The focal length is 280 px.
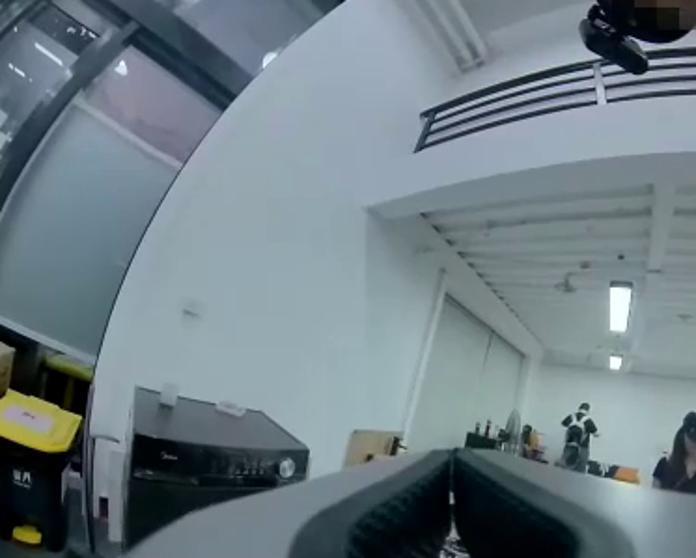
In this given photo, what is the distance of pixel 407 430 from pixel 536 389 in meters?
4.276

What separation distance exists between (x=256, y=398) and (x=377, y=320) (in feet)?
3.504

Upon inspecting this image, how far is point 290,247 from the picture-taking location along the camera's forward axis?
1.830 meters

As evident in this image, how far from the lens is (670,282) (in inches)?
56.24

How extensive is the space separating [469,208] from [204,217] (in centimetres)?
180.3

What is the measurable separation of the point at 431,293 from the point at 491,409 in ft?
8.718

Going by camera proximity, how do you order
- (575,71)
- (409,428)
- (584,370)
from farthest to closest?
(584,370) → (409,428) → (575,71)

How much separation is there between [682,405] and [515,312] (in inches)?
164.72

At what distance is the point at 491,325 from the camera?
3.639 meters

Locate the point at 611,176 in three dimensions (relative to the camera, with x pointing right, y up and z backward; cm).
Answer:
(120.5, 56.2, -94.3)

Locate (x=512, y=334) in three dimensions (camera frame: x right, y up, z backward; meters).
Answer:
(2.598, -0.884, -3.920)

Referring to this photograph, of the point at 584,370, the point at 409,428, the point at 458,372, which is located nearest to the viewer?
the point at 409,428

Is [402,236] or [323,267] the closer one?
[323,267]

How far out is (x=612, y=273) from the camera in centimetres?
179.2

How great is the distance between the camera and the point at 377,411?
7.242 feet

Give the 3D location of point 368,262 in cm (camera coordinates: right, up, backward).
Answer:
(15.3, 13.0, -220.5)

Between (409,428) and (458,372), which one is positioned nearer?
(409,428)

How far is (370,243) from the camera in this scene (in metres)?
2.214

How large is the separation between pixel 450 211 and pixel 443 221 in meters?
0.171

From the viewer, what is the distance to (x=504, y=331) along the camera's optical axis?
3782 mm

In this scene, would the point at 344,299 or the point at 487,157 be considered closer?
the point at 487,157

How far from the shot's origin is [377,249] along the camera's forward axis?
2263 mm

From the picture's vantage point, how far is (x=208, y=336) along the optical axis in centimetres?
152.9
